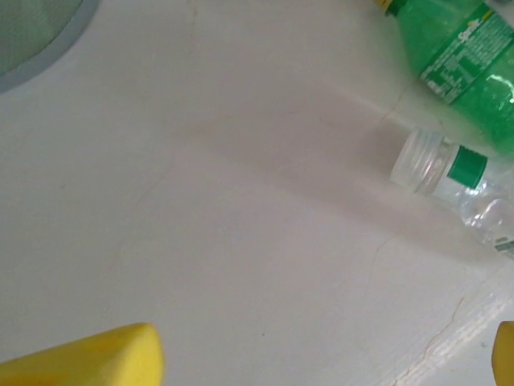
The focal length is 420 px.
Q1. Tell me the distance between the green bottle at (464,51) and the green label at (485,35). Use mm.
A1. 16 mm

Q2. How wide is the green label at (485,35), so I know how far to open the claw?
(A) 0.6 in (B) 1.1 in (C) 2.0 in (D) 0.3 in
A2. B

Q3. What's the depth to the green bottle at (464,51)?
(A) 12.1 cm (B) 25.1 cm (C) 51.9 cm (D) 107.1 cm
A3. B

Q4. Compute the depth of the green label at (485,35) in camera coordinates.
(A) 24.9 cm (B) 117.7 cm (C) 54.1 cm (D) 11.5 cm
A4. A

